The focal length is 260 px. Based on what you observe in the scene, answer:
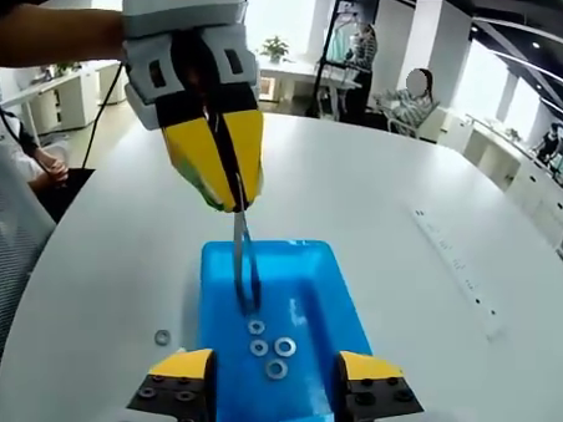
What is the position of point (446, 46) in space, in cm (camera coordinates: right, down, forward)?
(254.9, -264.7, 290.9)

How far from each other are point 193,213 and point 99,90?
13.439 feet

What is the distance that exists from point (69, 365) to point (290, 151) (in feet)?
1.741

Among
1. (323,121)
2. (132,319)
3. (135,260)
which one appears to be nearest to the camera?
(132,319)

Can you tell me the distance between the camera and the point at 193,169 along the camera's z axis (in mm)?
113

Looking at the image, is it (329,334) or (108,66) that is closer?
(329,334)

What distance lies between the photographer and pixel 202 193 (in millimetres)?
122

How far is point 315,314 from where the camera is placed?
0.793 feet

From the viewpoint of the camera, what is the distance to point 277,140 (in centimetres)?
60.2

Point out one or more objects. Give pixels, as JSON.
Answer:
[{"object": "slim dark metal tweezers", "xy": [241, 255]}]

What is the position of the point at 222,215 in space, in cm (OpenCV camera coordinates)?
(-8.0, 0.6, 34.9)

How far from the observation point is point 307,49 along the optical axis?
3.367m

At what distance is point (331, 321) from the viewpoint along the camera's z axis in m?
0.222

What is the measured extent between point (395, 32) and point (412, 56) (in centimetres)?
46.6

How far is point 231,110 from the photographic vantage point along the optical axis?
0.126m

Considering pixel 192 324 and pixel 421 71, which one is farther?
pixel 421 71

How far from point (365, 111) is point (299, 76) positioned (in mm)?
710

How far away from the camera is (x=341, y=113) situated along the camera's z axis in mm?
2329
